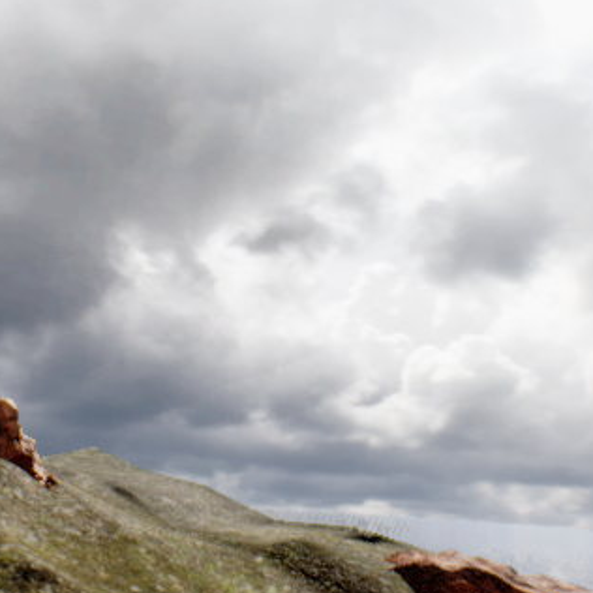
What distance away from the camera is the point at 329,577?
234ft

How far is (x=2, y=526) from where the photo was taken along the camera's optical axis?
55.9 meters

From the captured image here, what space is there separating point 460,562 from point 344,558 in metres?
18.0

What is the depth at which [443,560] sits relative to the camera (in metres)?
85.9

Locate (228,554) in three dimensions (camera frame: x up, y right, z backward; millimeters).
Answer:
(-29898, -8682, -72551)

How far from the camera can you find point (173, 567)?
206 feet

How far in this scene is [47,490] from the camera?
6863cm

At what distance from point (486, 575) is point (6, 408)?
60246 mm

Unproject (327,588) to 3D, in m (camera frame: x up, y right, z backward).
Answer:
(-31.57, 2.64, -69.46)

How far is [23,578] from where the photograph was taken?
49189 millimetres

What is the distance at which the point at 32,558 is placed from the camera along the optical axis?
52.1 metres

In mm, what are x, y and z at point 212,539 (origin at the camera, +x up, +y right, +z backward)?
(-30947, -11444, -79327)

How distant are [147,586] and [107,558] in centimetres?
546

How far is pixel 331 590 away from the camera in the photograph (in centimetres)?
6926

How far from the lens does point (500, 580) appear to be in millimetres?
75801
